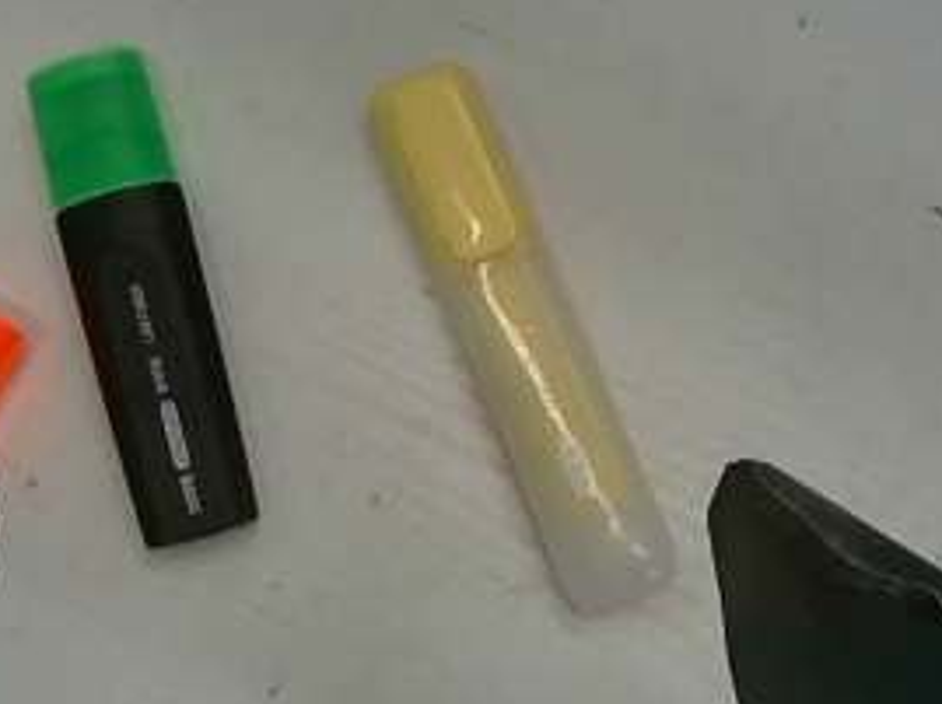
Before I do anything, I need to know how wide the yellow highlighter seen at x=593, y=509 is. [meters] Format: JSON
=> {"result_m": 0.02}
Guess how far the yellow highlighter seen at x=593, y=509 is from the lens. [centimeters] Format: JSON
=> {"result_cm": 27}
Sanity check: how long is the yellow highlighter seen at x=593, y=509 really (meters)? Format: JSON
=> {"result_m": 0.12}
